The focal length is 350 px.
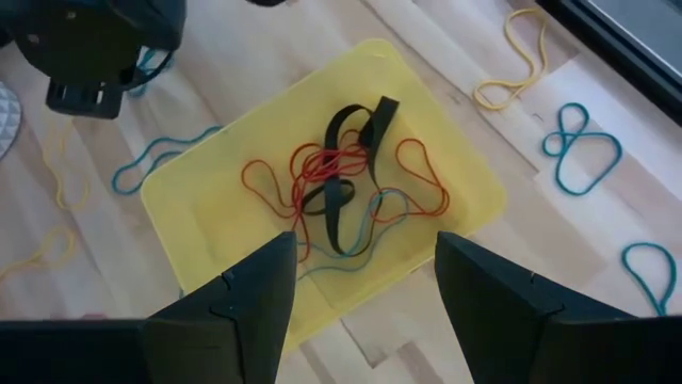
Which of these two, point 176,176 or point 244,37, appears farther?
point 244,37

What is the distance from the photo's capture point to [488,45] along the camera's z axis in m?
0.360

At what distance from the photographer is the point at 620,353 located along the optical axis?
4.8 centimetres

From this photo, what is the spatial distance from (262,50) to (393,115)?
0.565 ft

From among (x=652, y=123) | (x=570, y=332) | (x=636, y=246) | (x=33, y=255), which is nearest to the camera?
(x=570, y=332)

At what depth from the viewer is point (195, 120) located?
1.246ft

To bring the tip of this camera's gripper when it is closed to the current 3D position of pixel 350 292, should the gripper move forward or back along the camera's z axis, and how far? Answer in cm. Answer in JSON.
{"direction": "forward", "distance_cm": 20.8}

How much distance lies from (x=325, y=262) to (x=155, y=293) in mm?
172

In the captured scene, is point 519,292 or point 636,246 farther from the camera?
point 636,246

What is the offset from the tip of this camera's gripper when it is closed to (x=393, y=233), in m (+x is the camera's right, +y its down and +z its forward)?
(0.040, 0.020, 0.215)

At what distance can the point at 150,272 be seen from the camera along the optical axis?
1.129 ft

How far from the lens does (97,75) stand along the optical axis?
22.6 cm

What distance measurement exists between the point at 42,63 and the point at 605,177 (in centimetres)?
43.9

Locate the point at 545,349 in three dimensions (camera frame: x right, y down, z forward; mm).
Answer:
(37, 28, 62)

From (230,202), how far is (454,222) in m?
0.219

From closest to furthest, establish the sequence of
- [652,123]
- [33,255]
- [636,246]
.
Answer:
1. [636,246]
2. [652,123]
3. [33,255]

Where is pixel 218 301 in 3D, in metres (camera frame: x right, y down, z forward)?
(-0.022, 0.020, 0.063)

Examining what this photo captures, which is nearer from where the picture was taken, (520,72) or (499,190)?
(499,190)

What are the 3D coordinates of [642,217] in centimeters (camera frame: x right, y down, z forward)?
(26.8, 2.2, 30.4)

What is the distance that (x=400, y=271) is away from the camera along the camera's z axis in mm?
316

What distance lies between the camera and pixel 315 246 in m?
0.329

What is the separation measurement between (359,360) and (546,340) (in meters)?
0.271

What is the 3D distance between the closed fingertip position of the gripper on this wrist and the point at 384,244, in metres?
0.218

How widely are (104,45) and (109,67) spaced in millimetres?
18

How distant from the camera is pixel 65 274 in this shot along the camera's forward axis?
354 millimetres

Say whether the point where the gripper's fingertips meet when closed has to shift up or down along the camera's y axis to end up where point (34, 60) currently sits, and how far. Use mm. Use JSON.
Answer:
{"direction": "up", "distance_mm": 94}

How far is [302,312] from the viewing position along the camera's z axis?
31.8cm
